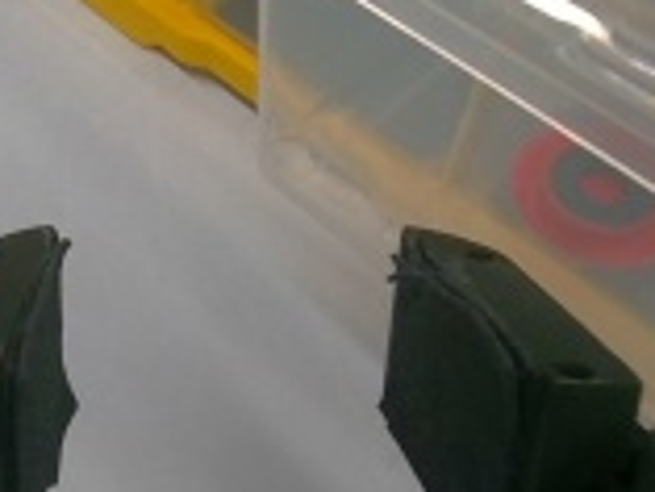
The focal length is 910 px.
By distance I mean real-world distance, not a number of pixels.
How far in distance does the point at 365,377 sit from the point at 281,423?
0.098ft

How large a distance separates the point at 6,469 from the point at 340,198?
0.233 metres

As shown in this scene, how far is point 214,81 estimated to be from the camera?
0.344 meters

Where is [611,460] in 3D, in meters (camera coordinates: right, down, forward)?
(0.022, 0.017, 0.078)

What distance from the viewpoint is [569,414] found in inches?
3.02

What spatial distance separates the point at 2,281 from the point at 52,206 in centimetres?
22.3

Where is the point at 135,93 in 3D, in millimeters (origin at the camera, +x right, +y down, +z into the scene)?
(-73, -57, 337)

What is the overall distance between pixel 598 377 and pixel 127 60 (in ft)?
0.976

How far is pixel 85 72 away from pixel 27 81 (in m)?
0.023

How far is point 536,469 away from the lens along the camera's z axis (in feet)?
0.253

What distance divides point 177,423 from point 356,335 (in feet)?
0.206

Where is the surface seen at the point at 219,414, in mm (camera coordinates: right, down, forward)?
(-33, 51, 269)

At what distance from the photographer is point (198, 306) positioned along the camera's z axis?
0.289 m

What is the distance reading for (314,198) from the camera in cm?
31.0

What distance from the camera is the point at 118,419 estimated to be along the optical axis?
264 millimetres

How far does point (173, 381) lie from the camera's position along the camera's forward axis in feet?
0.896

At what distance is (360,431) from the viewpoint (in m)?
0.272

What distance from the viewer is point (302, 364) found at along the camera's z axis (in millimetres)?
282
